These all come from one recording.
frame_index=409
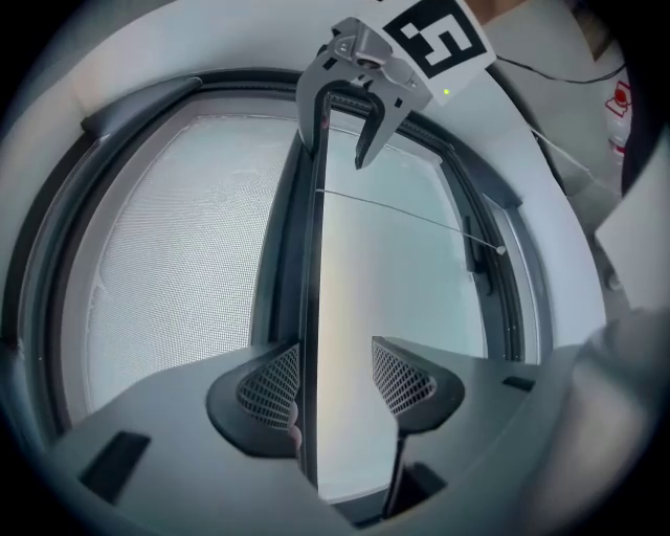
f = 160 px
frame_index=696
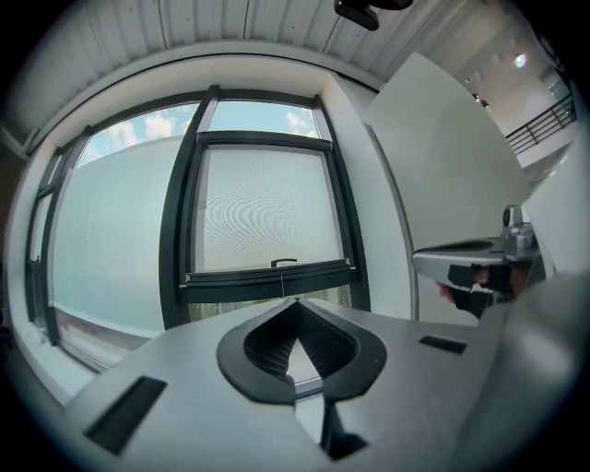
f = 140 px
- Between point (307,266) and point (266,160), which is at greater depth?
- Point (266,160)
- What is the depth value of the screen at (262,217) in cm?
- 72.1 cm
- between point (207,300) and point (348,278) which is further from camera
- Point (348,278)
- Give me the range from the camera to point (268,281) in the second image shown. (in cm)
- 58.8 cm
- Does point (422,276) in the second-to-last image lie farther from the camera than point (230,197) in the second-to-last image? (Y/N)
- Y
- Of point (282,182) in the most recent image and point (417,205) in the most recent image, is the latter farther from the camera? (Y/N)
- N
